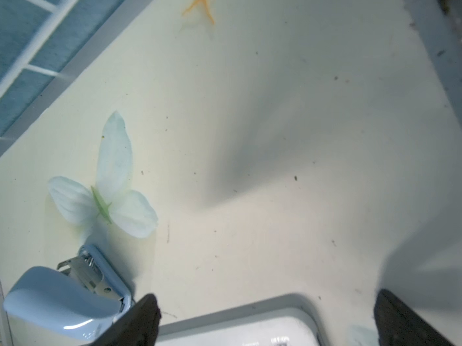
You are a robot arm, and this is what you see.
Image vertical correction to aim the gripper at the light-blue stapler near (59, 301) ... Down.
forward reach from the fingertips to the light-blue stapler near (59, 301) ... 2.0 cm.
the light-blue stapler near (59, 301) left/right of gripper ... Left.
